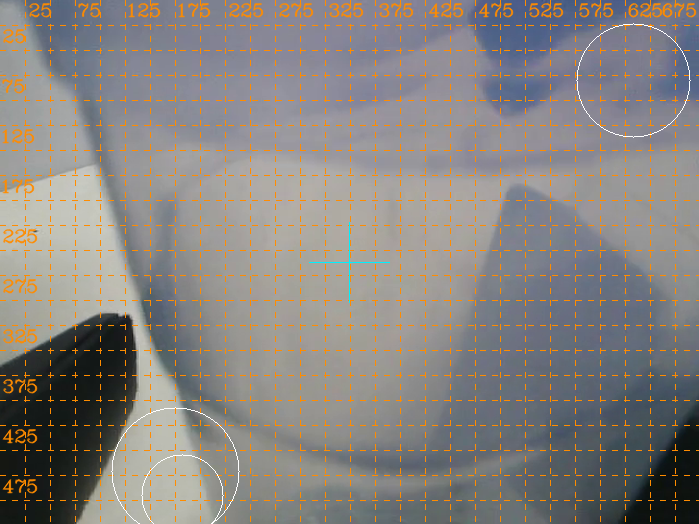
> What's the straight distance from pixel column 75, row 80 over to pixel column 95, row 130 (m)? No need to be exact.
0.03 m
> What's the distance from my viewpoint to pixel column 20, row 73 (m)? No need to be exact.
0.31 m
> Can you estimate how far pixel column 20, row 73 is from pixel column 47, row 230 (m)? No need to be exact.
0.10 m
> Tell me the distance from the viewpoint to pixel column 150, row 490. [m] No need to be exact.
0.17 m
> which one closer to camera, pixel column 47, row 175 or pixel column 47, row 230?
pixel column 47, row 230
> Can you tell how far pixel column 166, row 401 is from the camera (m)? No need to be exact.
0.20 m
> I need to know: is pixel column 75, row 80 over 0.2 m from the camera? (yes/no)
yes
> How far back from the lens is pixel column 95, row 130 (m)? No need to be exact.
0.35 m
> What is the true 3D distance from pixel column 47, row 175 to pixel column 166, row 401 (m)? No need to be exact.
0.21 m
